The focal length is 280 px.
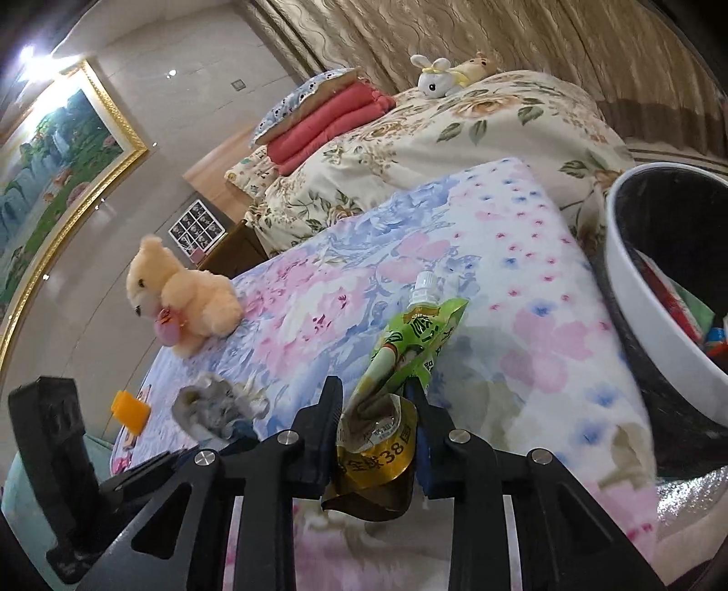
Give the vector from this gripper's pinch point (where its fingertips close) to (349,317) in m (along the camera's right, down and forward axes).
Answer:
(-0.019, -0.032, 0.117)

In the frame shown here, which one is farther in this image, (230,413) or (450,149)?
(450,149)

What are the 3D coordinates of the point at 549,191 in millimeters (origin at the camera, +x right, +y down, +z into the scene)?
(365, -246, 448)

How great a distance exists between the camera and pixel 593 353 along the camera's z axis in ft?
0.37

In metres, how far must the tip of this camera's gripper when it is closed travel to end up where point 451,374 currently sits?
0.05

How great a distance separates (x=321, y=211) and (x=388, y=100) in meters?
0.69

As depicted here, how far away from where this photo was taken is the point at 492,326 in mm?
161

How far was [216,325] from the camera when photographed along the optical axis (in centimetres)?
35.1

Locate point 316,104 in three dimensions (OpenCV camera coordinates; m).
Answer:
(-0.223, -0.867, 0.917)

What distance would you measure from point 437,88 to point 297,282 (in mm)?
875

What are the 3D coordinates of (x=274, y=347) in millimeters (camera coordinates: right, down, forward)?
(-100, 36, 281)

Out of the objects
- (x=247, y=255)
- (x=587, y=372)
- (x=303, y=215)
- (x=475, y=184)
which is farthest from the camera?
(x=247, y=255)

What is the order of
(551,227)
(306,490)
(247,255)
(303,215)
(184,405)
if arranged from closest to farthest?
(306,490) → (184,405) → (551,227) → (303,215) → (247,255)

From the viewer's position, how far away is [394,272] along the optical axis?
0.834ft

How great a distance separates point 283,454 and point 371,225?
32.0 cm

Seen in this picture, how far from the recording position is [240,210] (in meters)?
1.29

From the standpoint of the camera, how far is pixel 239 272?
3.936 ft

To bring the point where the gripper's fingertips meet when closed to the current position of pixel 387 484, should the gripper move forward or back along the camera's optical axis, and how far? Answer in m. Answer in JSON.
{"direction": "back", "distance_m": 0.045}

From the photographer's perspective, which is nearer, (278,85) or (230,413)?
(230,413)

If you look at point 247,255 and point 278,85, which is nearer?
point 247,255

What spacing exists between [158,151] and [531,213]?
179.0cm

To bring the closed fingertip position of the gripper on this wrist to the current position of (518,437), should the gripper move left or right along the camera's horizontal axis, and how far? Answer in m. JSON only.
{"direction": "right", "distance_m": 0.070}

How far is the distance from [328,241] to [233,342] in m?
0.19

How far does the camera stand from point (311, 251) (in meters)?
0.40

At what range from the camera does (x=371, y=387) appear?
0.11m

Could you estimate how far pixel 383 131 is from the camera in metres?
0.71

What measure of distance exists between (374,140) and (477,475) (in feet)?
2.75
